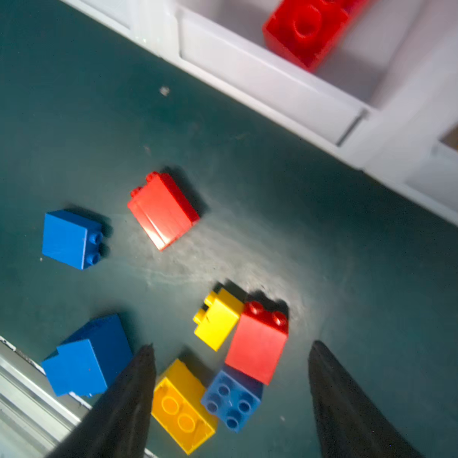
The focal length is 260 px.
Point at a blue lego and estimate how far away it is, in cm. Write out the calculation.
Pixel: (85, 363)
Endpoints: (49, 380), (127, 342)
Size in the image = sqrt((127 - 49)^2 + (380 - 342)^2) = 87 px
Real size ≈ 6.8 cm
Distance from the camera = focal length * real size / size in the image = 260 * 6.8 / 87 = 20.3 cm
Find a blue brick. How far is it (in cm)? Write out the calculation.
Pixel: (233, 396)
Endpoints: (218, 416), (248, 376)
Size in the image = sqrt((248 - 218)^2 + (416 - 376)^2) = 50 px
Real size ≈ 3.5 cm
Distance from the camera = focal length * real size / size in the image = 260 * 3.5 / 50 = 18.2 cm
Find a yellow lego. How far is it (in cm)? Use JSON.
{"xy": [179, 412], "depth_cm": 18.5}
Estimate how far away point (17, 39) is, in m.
0.194
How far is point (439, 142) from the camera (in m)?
0.100
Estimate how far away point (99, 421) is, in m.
0.062
